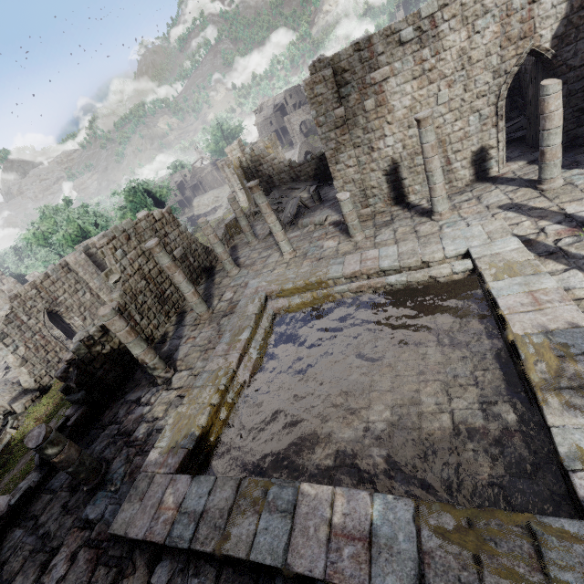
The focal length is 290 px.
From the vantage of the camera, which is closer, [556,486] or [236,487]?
[556,486]

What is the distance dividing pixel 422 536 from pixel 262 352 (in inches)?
266

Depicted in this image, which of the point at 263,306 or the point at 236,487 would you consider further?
the point at 263,306

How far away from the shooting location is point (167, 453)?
7.53 meters

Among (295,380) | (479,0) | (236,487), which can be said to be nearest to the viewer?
(236,487)

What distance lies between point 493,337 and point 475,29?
11176 mm

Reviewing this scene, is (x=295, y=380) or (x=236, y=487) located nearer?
(x=236, y=487)

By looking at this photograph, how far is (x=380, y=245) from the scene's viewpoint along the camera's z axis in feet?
39.4

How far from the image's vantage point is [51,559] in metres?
6.91

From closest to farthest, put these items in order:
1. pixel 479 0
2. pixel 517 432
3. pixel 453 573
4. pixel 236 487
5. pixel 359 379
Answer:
pixel 453 573 → pixel 517 432 → pixel 236 487 → pixel 359 379 → pixel 479 0

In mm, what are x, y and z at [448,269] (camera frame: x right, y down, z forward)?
(5100, -729, 9516)

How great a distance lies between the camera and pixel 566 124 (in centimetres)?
1137

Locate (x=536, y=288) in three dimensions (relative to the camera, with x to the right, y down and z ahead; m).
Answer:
(5.62, -0.07, 6.72)

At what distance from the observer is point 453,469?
5180mm

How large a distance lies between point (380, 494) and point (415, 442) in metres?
1.43

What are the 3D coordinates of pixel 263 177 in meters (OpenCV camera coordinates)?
(-2.48, -9.88, 25.20)

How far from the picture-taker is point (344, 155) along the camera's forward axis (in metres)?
13.6

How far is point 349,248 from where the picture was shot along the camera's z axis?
1288 centimetres

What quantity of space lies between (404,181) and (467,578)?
45.8 ft

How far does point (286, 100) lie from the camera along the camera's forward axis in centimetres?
7081

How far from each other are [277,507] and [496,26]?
16.0 m

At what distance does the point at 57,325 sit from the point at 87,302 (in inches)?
98.0

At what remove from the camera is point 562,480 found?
4422 millimetres
